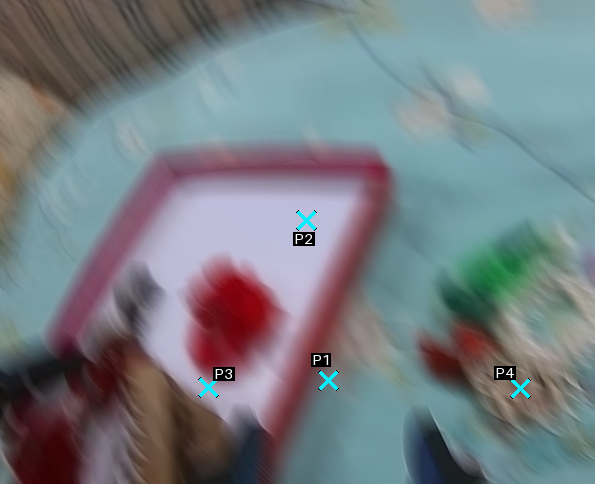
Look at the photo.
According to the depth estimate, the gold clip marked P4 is 0.157 m from the camera.
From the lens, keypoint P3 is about 0.233 m away.
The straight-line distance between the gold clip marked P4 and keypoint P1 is 0.096 m.
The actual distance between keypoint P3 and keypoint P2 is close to 0.124 m.
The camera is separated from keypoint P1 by 0.208 m.
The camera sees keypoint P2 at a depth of 0.283 m.
